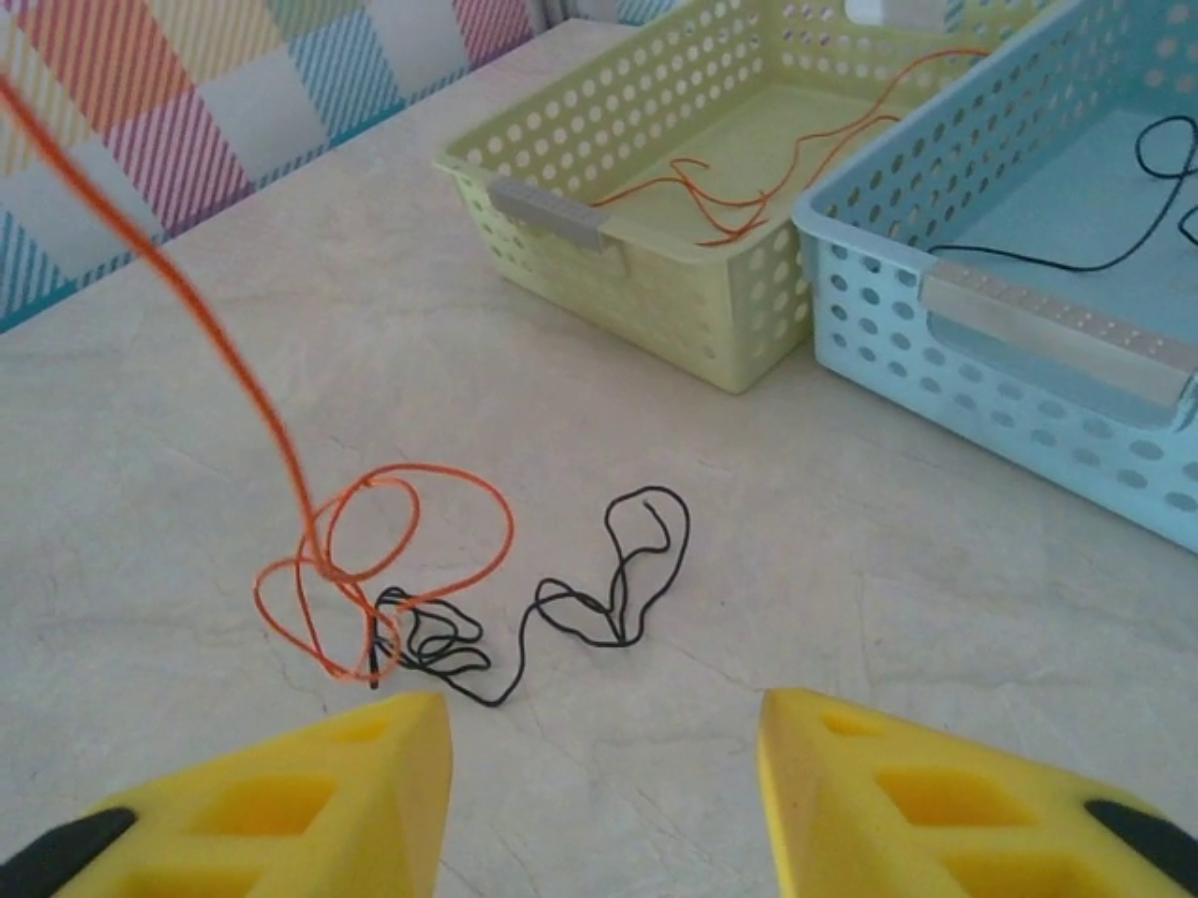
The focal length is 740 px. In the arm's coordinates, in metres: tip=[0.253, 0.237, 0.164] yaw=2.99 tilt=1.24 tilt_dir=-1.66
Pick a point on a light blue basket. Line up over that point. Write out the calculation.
Light blue basket: at (974, 363)
Going straight down, the gripper lands: below the picture
Gap right in the picture ≈ 0.119 m
Gap up in the picture ≈ 0.164 m
Picture right, in the arm's axes = (cos(yaw), sin(yaw)) = (cos(2.99), sin(2.99)) = (-0.989, 0.151)
Picture up, in the arm's axes = (-sin(yaw), cos(yaw)) = (-0.151, -0.989)
Move = gap right × picture right + gap up × picture up = 0.119 × (-0.989, 0.151) + 0.164 × (-0.151, -0.989) = (-0.142, -0.144) m
New position = tip + move = (0.253, 0.237) + (-0.142, -0.144) = (0.111, 0.093) m
Length of the move = √((-0.142)² + (-0.144)²) = 0.202 m
Lined up before the move (within 0.02 m)? 0.202 ≥ 0.02, so no
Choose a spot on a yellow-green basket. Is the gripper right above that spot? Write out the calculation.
Yellow-green basket: at (618, 262)
Going straight down, the gripper lands: below the picture
Gap right in the picture ≈ -0.005 m
Gap up in the picture ≈ 0.247 m
Picture right, in the arm's axes = (cos(yaw), sin(yaw)) = (cos(2.99), sin(2.99)) = (-0.989, 0.151)
Picture up, in the arm's axes = (-sin(yaw), cos(yaw)) = (-0.151, -0.989)
Move = gap right × picture right + gap up × picture up = -0.005 × (-0.989, 0.151) + 0.247 × (-0.151, -0.989) = (-0.032, -0.245) m
New position = tip + move = (0.253, 0.237) + (-0.032, -0.245) = (0.221, -0.008) m
Length of the move = √((-0.032)² + (-0.245)²) = 0.247 m
Lined up (within 0.02 m)? 0.247 ≥ 0.02, so no
